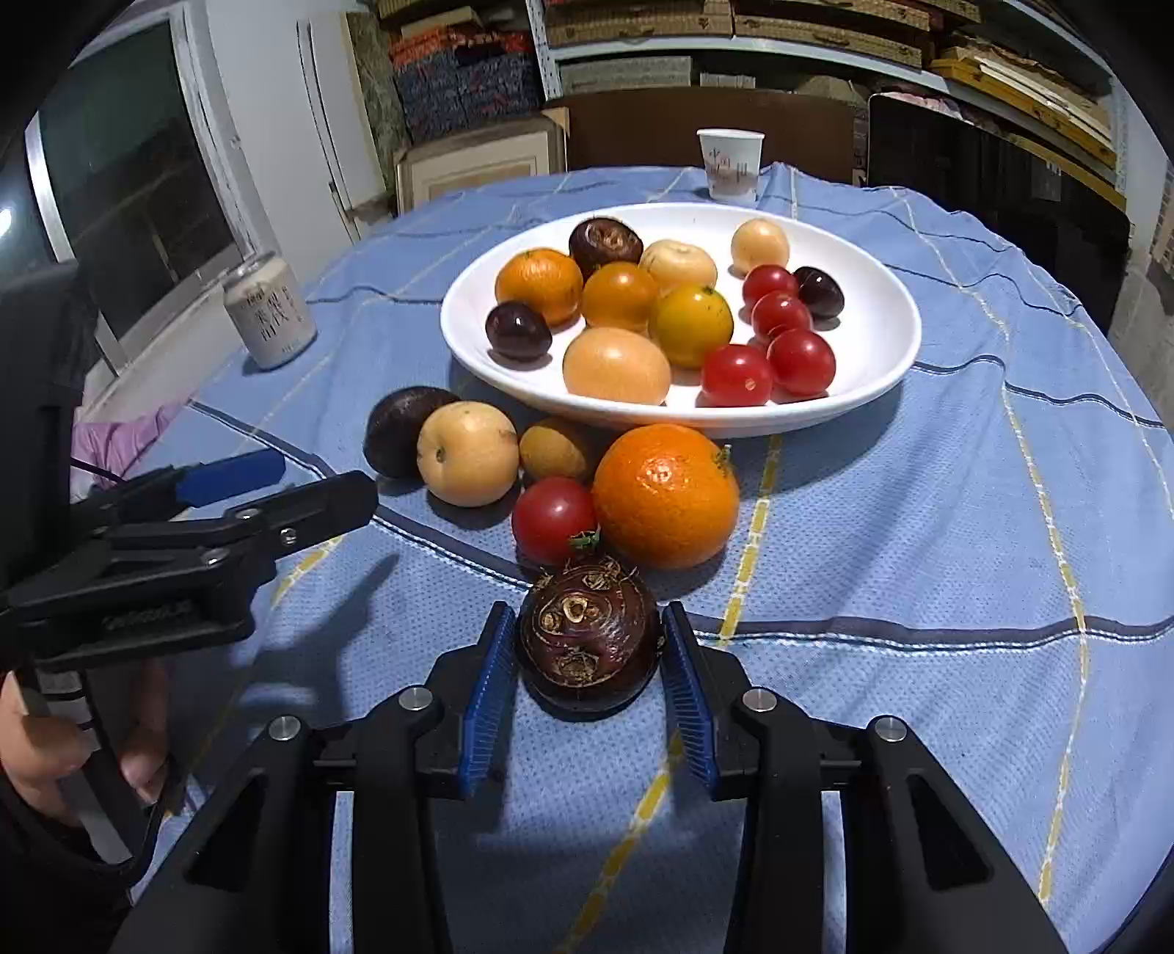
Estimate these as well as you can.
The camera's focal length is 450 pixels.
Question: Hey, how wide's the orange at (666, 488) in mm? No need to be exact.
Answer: About 42 mm across.

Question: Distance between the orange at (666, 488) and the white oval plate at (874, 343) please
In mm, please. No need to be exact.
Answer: It's about 155 mm.

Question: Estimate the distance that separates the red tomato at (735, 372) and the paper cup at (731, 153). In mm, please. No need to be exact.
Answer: Looks like 375 mm.

